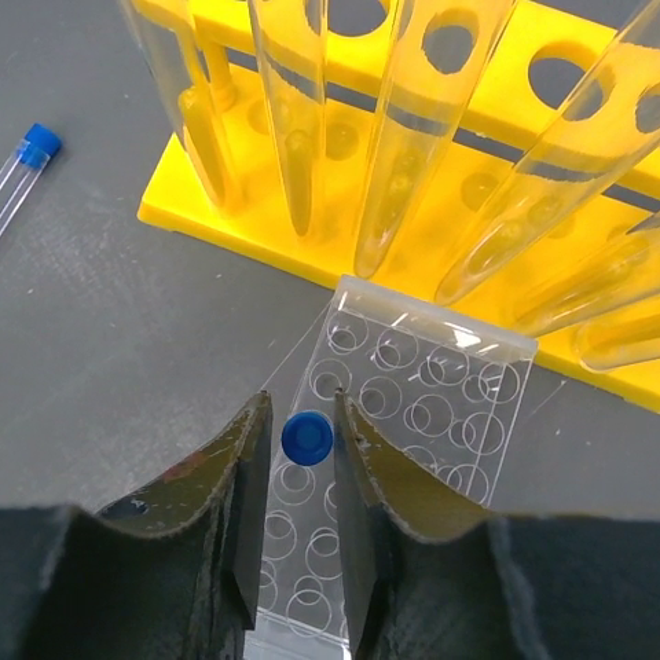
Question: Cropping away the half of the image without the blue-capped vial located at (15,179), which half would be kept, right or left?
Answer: left

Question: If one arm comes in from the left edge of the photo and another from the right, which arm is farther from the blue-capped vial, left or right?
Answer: right

